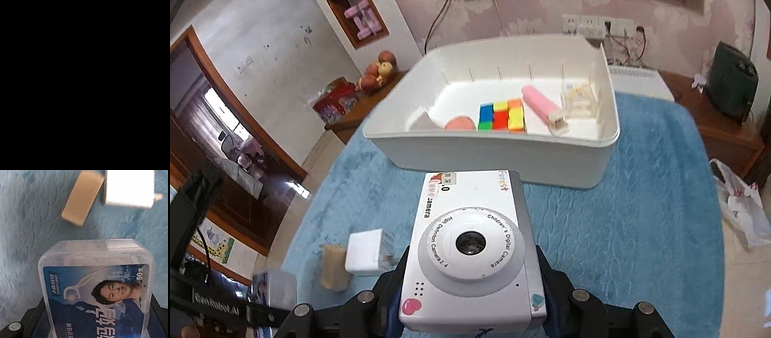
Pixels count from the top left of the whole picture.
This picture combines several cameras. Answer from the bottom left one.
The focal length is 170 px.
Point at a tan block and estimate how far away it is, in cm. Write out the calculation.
Pixel: (83, 198)
Opposite edges: (71, 191), (93, 202)
Size in pixels = √((93 - 71)² + (202 - 191)²) = 25 px
Physical size ≈ 2.6 cm
Depth = focal length · physical size / size in pixels = 170 · 2.6 / 25 = 17.7 cm
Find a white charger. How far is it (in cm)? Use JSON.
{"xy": [128, 185], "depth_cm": 17.5}
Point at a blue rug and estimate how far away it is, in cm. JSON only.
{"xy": [20, 181], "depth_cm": 19.3}
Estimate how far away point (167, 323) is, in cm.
7.6
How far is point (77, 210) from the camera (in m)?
0.173
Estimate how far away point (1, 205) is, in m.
0.196
